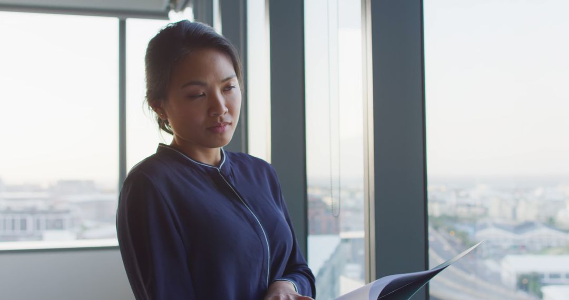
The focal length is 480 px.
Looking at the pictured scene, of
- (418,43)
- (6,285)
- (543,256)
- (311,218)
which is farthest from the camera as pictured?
(6,285)

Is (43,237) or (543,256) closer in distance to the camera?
(543,256)

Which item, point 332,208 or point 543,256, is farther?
point 332,208

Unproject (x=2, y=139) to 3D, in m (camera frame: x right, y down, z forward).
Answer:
(-2.37, -0.09, 4.05)

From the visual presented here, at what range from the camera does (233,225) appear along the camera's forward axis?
0.83 meters

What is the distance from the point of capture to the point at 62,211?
4.15 metres

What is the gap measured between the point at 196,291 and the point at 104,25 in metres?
3.97

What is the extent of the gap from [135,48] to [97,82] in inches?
17.5

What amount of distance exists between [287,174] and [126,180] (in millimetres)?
1013

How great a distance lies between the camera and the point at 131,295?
412 centimetres

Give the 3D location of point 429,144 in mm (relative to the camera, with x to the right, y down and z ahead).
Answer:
(308, -12, 1025)

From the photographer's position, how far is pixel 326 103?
1.61 meters

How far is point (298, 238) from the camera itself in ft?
5.88

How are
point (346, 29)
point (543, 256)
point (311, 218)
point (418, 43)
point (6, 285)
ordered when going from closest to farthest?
point (543, 256)
point (418, 43)
point (346, 29)
point (311, 218)
point (6, 285)

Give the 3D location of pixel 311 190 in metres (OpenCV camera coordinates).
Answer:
(0.10, 0.15, 1.75)

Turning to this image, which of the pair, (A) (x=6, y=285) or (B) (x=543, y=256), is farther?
(A) (x=6, y=285)

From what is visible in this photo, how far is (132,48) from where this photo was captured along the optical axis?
4.29 metres

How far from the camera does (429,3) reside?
1.02 metres

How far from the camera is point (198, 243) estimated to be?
80cm

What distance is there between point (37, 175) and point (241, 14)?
2.59 meters

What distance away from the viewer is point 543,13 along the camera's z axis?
739mm

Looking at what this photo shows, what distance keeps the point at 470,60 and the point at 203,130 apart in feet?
1.68

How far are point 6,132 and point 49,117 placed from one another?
1.18 ft
